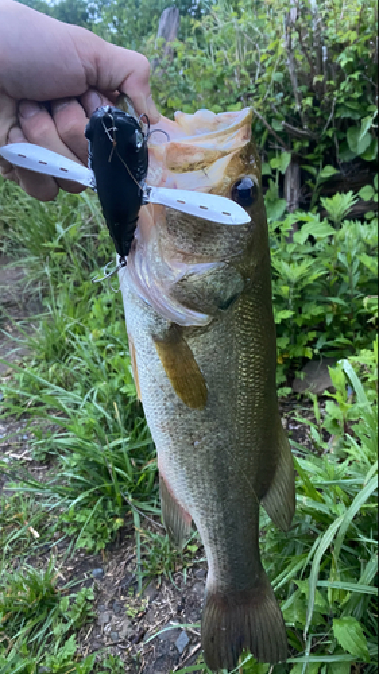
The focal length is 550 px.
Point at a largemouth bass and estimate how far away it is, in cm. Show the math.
Location: (213, 376)
Edge pixels: (189, 117), (234, 663)
Apparent size = √((234 - 189)² + (663 - 117)²) = 548 px
Physical size ≈ 41.7 cm
Distance from the camera = focal length × physical size / apparent size = 550 × 41.7 / 548 = 41.9 cm
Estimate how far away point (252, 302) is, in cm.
41.0
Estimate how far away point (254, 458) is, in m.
0.446
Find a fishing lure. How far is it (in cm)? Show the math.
Location: (119, 171)
Edge pixels: (113, 108), (126, 263)
Apparent size = √((126 - 113)² + (263 - 108)²) = 156 px
Physical size ≈ 8.7 cm
Distance from the camera = focal length × physical size / apparent size = 550 × 8.7 / 156 = 30.7 cm
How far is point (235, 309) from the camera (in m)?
0.407
